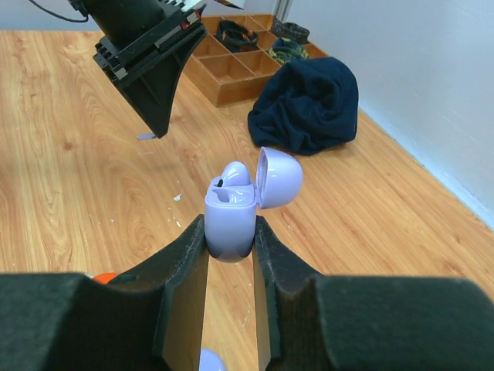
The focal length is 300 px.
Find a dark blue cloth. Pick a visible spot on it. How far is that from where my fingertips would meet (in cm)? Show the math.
Where the fingertips would meet: pixel (231, 223), depth ≈ 14.9 cm
Dark blue cloth: pixel (304, 112), depth ≈ 49.4 cm
Ahead = object depth − fingertip depth = 49.4 − 14.9 = 34.5 cm
Right of the fingertips ≈ 10.5 cm
Down from the fingertips ≈ -13.6 cm
Distance = √(ahead² + right² + down²) = √(34.5² + 10.5² + (-13.6)²) = 38.5 cm
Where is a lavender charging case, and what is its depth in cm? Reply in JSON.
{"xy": [230, 208], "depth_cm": 10.8}
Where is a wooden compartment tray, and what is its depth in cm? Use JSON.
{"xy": [228, 69], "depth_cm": 62.9}
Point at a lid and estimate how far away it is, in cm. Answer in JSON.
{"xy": [280, 174], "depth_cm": 11.2}
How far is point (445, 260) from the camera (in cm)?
44.7
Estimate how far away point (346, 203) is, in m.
0.476
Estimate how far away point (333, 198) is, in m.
0.477
